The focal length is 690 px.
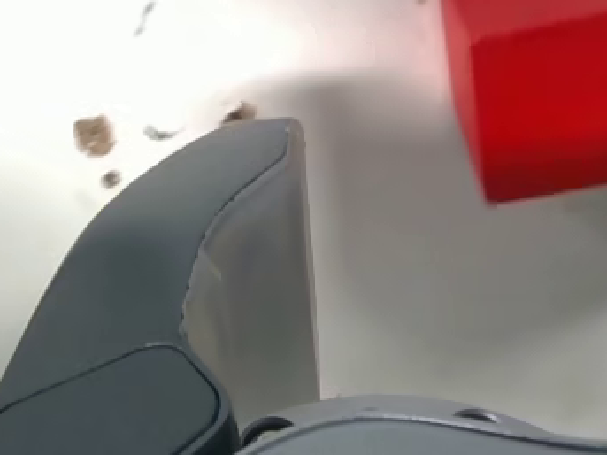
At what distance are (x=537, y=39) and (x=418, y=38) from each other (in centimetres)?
4.4

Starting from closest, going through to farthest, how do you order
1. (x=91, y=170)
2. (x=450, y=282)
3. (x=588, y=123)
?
(x=588, y=123), (x=91, y=170), (x=450, y=282)

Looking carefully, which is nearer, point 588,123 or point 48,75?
point 588,123

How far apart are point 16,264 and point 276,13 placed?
11.4cm

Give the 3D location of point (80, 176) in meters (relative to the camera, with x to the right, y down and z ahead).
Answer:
(-0.062, -0.015, 0.192)

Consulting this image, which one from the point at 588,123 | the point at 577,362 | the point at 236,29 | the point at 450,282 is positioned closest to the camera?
the point at 588,123

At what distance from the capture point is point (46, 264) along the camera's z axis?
0.694 feet

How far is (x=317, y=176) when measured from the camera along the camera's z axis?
192 mm

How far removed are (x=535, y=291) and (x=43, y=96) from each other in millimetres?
156

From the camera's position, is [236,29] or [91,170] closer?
[236,29]

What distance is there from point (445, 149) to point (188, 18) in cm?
7.6

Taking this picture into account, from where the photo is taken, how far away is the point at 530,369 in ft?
0.787

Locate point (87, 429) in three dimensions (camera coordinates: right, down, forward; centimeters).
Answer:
(-2.1, 2.0, 6.9)

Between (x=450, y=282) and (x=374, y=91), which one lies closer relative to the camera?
(x=374, y=91)

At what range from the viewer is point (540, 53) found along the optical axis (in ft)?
0.428

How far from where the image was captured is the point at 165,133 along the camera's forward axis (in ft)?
0.604

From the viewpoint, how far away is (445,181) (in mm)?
194

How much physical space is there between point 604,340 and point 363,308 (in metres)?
0.082

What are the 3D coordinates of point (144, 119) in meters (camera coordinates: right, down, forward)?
(-0.042, -0.029, 0.182)

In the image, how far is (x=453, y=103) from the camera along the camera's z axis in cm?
17.7

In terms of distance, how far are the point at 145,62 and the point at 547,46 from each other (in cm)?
9.6

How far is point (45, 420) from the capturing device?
7.0cm

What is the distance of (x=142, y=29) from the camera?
0.545 feet
